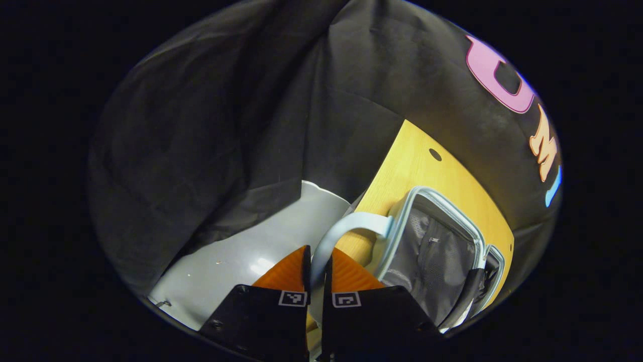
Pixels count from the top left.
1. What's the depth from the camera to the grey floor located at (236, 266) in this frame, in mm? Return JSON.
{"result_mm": 713}
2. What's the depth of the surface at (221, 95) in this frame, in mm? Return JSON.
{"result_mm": 259}
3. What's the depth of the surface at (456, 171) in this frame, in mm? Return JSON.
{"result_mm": 398}
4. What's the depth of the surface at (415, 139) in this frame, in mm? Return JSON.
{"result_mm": 424}
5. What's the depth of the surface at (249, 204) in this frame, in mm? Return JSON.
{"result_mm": 733}
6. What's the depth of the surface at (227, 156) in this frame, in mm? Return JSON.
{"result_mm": 436}
